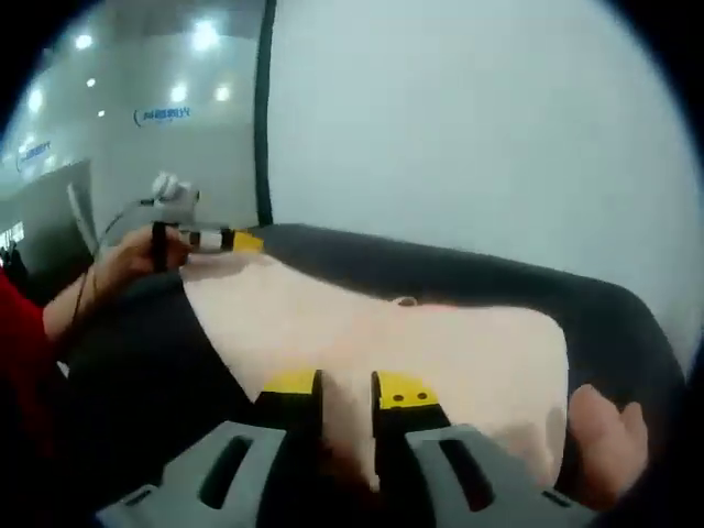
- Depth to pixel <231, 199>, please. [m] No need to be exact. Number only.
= 0.85
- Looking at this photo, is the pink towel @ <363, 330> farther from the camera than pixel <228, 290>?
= No
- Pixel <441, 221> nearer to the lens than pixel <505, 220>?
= No
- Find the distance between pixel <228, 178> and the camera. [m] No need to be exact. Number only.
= 0.82
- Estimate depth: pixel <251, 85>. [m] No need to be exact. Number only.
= 0.75
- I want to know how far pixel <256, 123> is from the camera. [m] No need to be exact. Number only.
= 0.82
